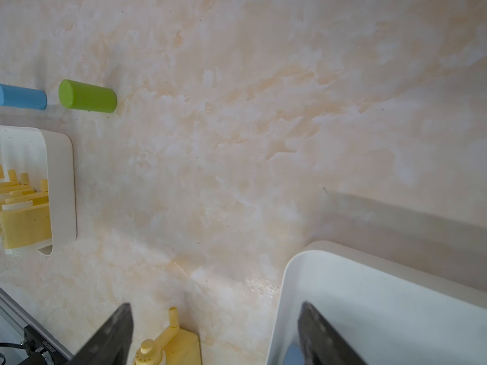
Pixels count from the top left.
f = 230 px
nearest pick (the small blue cylinder at 12,96, the green cylinder at 80,96): The green cylinder.
distance the green cylinder at 80,96 to the small blue cylinder at 12,96: 168 mm.
gripper opening for the green cylinder at 80,96: 28 mm.
